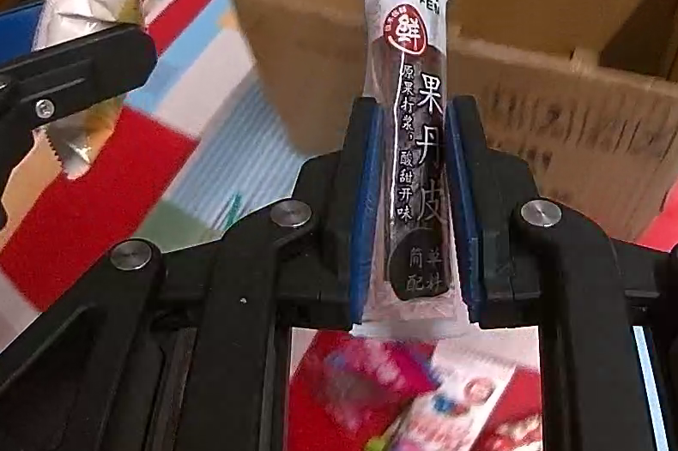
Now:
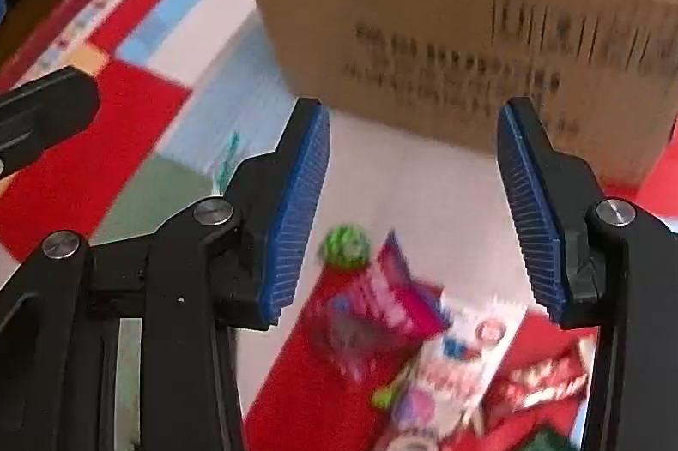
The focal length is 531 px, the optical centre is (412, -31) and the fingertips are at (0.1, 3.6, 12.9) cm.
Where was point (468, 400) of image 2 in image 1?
out of view
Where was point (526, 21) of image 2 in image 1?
[518, 106]
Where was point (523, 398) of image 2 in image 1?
[509, 450]
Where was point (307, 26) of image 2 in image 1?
[305, 99]
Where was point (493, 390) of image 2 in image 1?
[481, 443]
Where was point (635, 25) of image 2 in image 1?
[624, 113]
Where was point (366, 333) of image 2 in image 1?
[361, 388]
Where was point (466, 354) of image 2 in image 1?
[455, 410]
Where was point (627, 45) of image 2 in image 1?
[617, 131]
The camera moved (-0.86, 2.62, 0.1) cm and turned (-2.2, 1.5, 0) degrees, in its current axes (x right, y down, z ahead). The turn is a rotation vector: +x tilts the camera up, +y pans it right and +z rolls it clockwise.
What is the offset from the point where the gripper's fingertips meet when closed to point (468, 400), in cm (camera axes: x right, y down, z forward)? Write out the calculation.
In image 1: out of view, so can't triangulate
Depth ≈ 17.4 cm
Right of the camera ≈ 2.4 cm
Down from the camera ≈ 18.9 cm
From the fingertips = (right, down, depth) - fingertips = (2.4, 18.9, 17.4) - (0.1, 3.6, 12.9) = (2.3, 15.3, 4.5) cm
Between the fingers? no
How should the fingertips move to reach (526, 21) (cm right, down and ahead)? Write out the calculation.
In image 1: (518, 106)
Lens distortion: small
Without the rotation = (518, 106) rotated by (2.2, -1.5, 0) degrees = (503, 84)
Disparity in y = 84 - 21 = 63 px
Pixels from centre = 84 - (-31) = 115 px
Depth = (focal length * move down - pixels from centre * move ahead) / disparity = (531 * 2.62 - 115 * 0.1) / 63 = (1391.22 - 11.5) / 63 = 1379.72 / 63 = 21.9 cm
Right of the camera = (x - centre x) * depth / focal length = (526 - 412) * 21.9 / 531 = 4.7 cm
Down from the camera = (y - centre y) * depth / focal length = (21 - (-31)) * 21.9 / 531 = 2.1 cm
From the fingertips = (right, down, depth) - fingertips = (4.7, 2.1, 21.9) - (0.1, 3.6, 12.9) = (4.6, -1.5, 9.0) cm
Between the fingers? no
